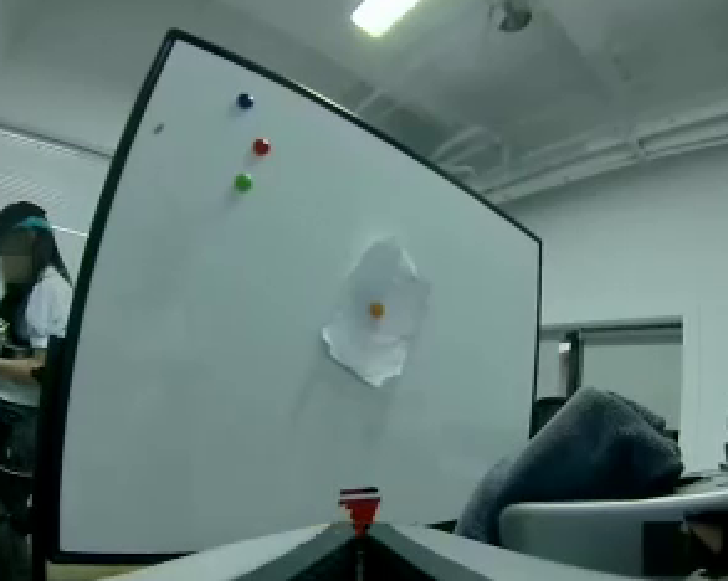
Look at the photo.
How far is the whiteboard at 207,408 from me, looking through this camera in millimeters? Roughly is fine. 545 mm.
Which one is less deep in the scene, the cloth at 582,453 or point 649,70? The cloth at 582,453.
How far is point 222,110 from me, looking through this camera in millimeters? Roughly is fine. 642 mm.
